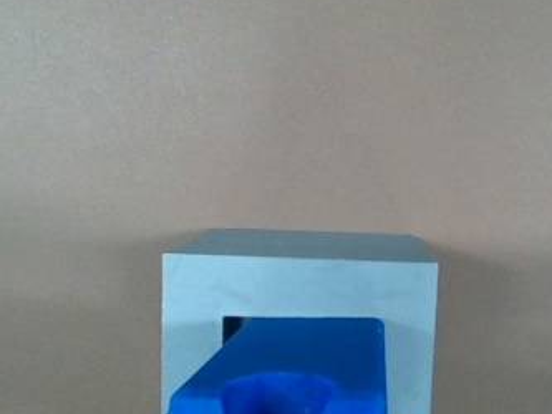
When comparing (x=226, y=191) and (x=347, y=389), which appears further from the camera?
(x=226, y=191)

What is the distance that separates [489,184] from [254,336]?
5.58 inches

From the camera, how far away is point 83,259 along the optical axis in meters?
0.296

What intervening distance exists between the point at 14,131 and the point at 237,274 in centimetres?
14.4

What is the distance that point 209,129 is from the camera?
285 millimetres

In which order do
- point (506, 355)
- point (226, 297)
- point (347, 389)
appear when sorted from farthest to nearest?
point (506, 355)
point (226, 297)
point (347, 389)

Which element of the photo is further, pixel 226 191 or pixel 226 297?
pixel 226 191

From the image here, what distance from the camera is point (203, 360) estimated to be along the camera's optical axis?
211 mm

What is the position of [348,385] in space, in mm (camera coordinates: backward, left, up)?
(-142, -17, -40)

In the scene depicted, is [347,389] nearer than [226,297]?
Yes

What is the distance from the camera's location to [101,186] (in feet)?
0.958

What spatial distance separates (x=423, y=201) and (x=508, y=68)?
0.223 ft

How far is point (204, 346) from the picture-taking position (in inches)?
8.29

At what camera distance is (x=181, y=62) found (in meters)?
0.284

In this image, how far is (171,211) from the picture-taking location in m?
0.290

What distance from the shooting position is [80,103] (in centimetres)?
29.0

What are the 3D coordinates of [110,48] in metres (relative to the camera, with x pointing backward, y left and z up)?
(-0.286, 0.071, 0.069)

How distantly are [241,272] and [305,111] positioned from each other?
97 mm

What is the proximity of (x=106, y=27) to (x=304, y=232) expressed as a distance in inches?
4.87

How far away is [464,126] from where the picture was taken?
10.75 inches

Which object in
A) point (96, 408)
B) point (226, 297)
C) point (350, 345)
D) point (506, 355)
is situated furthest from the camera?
point (96, 408)

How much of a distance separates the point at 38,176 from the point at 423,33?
0.181m

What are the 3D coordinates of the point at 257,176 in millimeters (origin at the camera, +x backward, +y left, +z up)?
(-284, 8, 13)
